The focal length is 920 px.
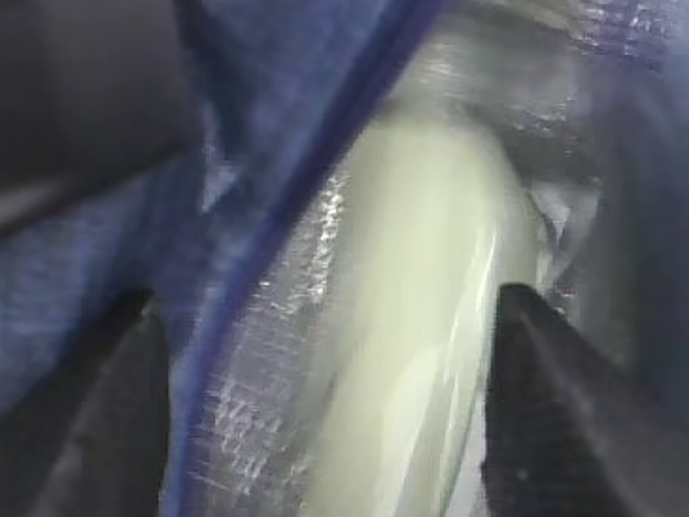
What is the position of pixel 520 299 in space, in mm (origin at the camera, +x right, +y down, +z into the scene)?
(21, 5, 114)

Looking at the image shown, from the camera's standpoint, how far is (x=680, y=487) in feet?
0.26

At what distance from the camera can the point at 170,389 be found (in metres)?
0.11

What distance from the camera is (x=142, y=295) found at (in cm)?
11.3

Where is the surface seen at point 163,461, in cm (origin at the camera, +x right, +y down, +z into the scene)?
(-2.2, 2.5, 11.8)

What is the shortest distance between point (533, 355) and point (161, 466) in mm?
48

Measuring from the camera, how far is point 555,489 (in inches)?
3.58

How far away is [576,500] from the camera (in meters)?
0.09

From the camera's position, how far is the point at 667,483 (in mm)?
78

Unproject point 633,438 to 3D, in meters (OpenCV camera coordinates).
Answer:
(0.026, 0.016, 0.085)

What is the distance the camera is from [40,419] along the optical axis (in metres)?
0.09

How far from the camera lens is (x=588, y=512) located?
0.08 m

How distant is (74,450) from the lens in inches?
3.27
